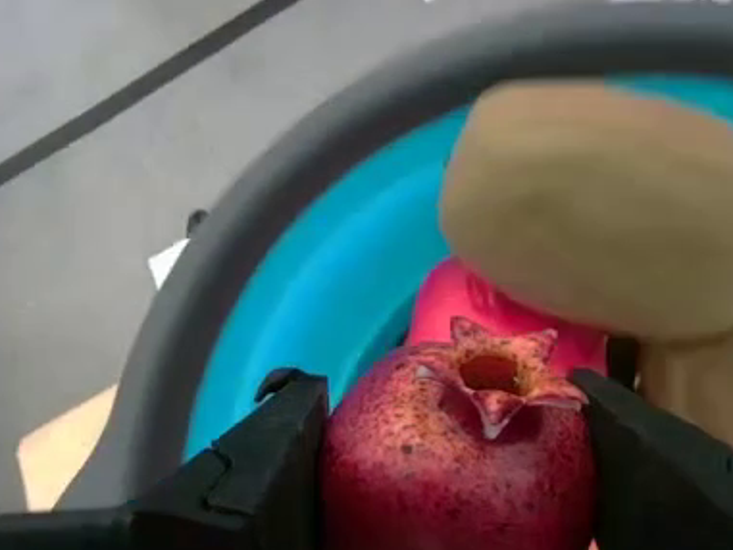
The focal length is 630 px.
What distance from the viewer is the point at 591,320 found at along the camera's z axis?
12.6cm

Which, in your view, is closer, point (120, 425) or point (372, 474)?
point (372, 474)

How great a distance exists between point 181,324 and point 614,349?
9.8 cm

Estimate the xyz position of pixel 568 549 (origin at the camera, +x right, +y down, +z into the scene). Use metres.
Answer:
(0.027, 0.036, 0.081)

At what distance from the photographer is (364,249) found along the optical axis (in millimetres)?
164

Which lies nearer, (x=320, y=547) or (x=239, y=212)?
(x=320, y=547)

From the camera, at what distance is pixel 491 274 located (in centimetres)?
13.0

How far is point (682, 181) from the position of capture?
0.369 ft

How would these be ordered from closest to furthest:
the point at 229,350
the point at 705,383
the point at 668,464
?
1. the point at 668,464
2. the point at 705,383
3. the point at 229,350

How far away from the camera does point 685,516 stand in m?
0.067

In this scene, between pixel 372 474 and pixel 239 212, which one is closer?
pixel 372 474

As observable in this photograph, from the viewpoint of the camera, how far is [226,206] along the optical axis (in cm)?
14.6

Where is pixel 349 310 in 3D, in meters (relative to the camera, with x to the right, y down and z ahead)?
(-0.004, 0.010, 0.168)

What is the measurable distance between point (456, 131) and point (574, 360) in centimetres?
6.1

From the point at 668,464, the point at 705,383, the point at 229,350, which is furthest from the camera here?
the point at 229,350

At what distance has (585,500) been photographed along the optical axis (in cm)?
8.4

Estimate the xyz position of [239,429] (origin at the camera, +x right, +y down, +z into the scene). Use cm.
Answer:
(-1.7, 2.0, 8.2)

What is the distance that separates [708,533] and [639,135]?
0.075 metres

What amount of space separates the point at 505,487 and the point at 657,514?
0.060ft

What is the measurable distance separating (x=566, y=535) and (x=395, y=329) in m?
0.097

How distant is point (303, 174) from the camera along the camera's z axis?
14.6cm

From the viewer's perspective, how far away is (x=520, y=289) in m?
0.129

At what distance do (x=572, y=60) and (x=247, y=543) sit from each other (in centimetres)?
11.9
